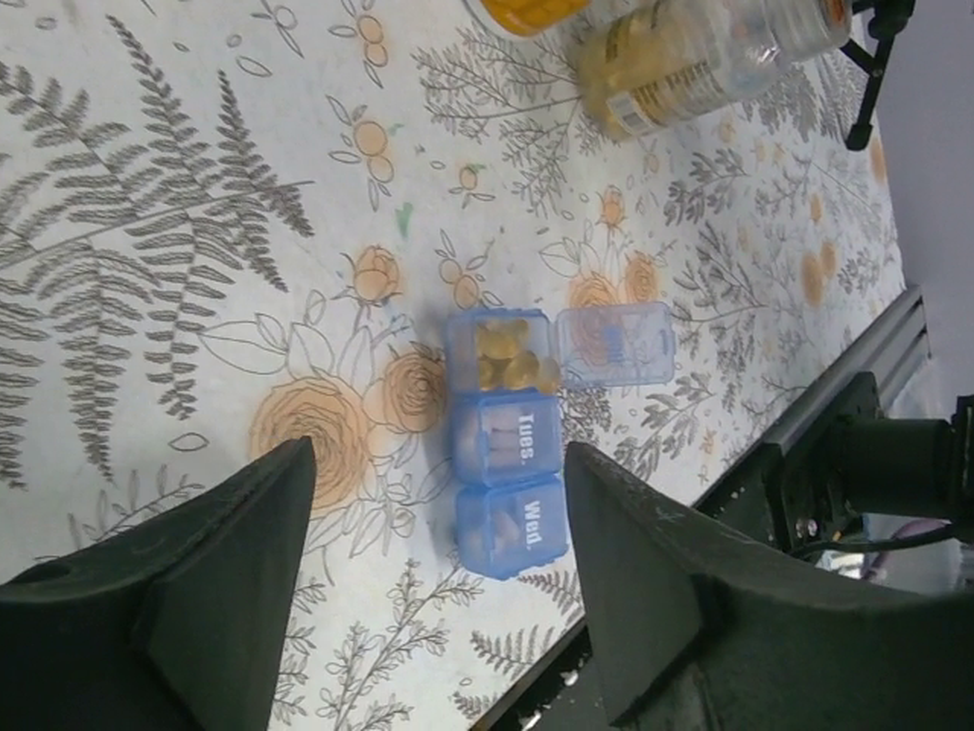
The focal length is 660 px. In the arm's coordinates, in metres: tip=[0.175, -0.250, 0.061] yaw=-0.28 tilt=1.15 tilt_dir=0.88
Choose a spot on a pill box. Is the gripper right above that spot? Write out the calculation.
Pill box: pixel (512, 518)
Spot straight below the gripper: (314, 453)
Error right in the picture ≈ 0.060 m
Error up in the picture ≈ -0.021 m
Picture right, in the arm's axes = (cos(yaw), sin(yaw)) = (cos(-0.28), sin(-0.28)) = (0.961, -0.276)
Picture up, in the arm's axes = (-sin(yaw), cos(yaw)) = (0.276, 0.961)
Move = error right · picture right + error up · picture up = 0.060 · (0.961, -0.276) + (-0.021) · (0.276, 0.961) = (0.052, -0.037) m
Target = tip + move = (0.175, -0.250) + (0.052, -0.037) = (0.227, -0.287) m
Length of the move = √(0.052² + (-0.037)²) = 0.064 m
Lined up (within 0.02 m)? 0.064 ≥ 0.02, so no
